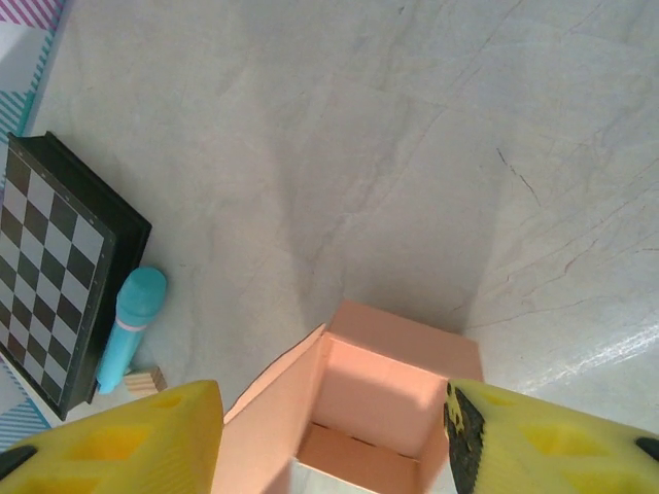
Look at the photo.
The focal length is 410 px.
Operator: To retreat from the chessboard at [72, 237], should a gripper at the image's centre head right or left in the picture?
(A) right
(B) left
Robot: A
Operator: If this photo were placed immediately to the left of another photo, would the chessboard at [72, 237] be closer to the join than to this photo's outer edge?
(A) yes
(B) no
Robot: B
